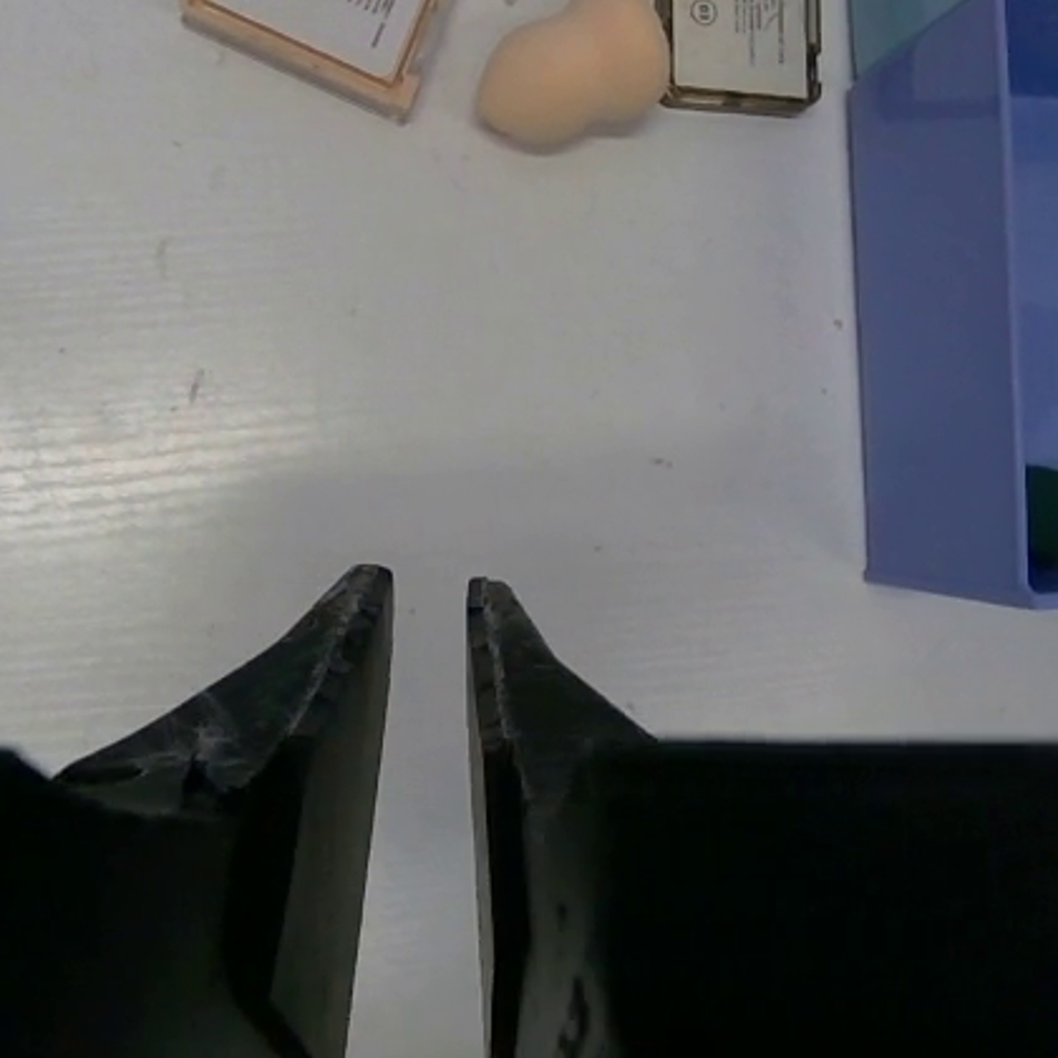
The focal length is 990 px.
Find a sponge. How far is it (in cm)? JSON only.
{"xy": [570, 66], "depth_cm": 27.4}
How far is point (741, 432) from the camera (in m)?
0.317
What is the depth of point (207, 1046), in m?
0.069
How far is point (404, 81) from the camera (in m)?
0.286
